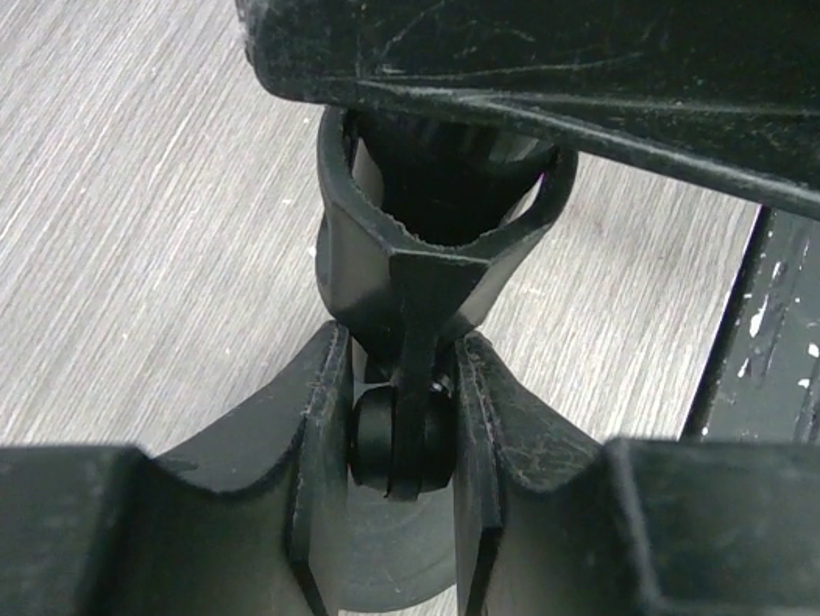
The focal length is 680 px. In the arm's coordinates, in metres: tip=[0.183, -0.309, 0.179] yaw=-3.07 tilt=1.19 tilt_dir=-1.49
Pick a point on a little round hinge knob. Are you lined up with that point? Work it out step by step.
Little round hinge knob: at (402, 440)
Spot straight below the gripper: (394, 337)
Gap right in the image ~ 0.002 m
Gap up in the image ~ -0.023 m
Image right, in the arm's axes = (cos(yaw), sin(yaw)) = (cos(-3.07), sin(-3.07)) = (-0.997, -0.072)
Image up, in the arm's axes = (-sin(yaw), cos(yaw)) = (0.072, -0.997)
Move = gap right * image right + gap up * image up = 0.002 * (-0.997, -0.072) + (-0.023) * (0.072, -0.997) = (-0.004, 0.023) m
New position = tip + move = (0.183, -0.309) + (-0.004, 0.023) = (0.179, -0.286) m
Distance to move = sqrt((-0.004)**2 + 0.023**2) = 0.023 m
Lined up (within 0.02 m)? 0.023 >= 0.02, so no
